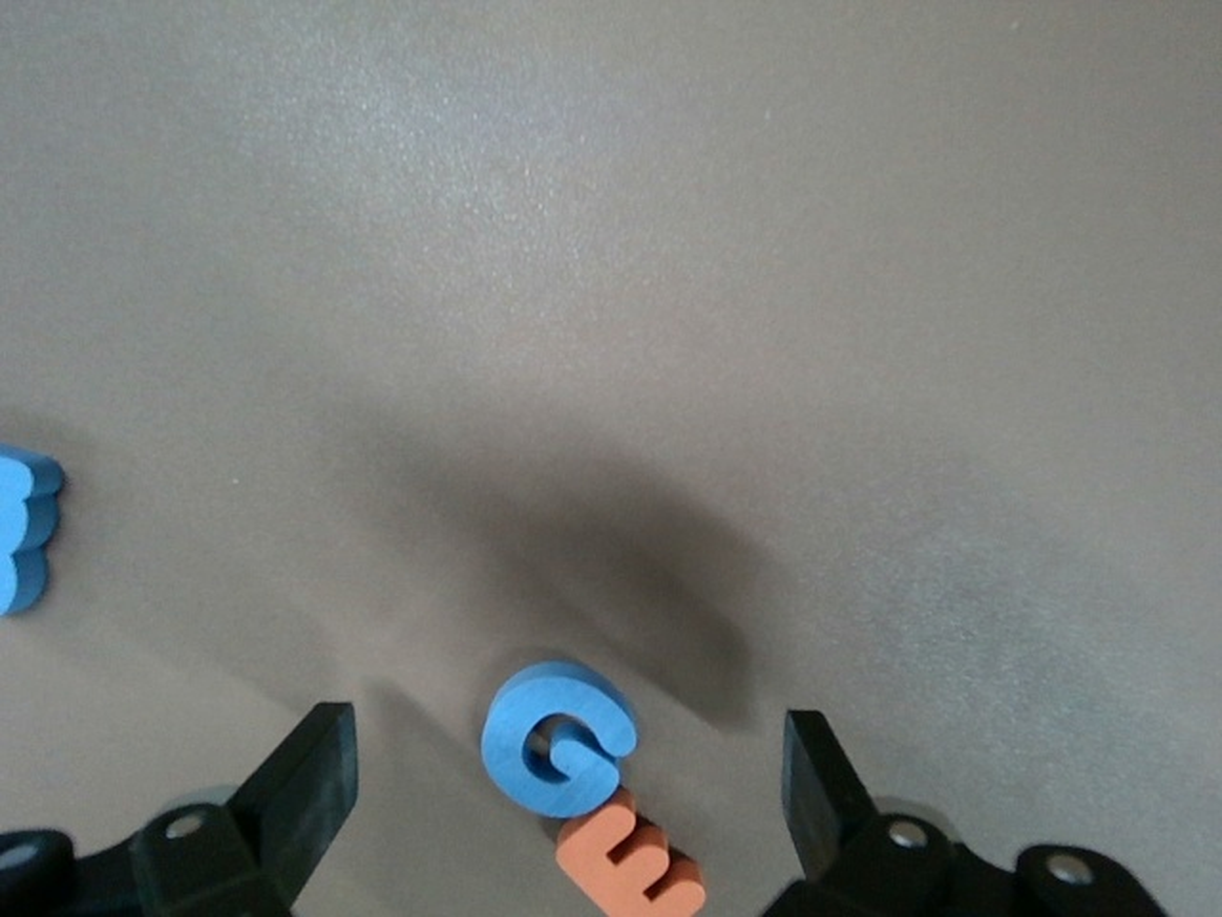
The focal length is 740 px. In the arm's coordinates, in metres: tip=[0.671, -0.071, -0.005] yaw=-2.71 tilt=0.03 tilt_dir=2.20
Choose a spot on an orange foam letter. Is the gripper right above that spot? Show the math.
Orange foam letter: pixel (617, 854)
Spot straight below the gripper: (570, 746)
Gap right in the image ~ 0.010 m
Gap up in the image ~ -0.024 m
Image right, in the arm's axes = (cos(yaw), sin(yaw)) = (cos(-2.71), sin(-2.71)) = (-0.908, -0.418)
Image up, in the arm's axes = (-sin(yaw), cos(yaw)) = (0.418, -0.908)
Move = gap right * image right + gap up * image up = 0.010 * (-0.908, -0.418) + (-0.024) * (0.418, -0.908) = (-0.019, 0.018) m
Target = tip + move = (0.671, -0.071) + (-0.019, 0.018) = (0.652, -0.053) m
Length of the move = sqrt((-0.019)**2 + 0.018**2) = 0.026 m
Lined up (within 0.02 m)? 0.026 >= 0.02, so no
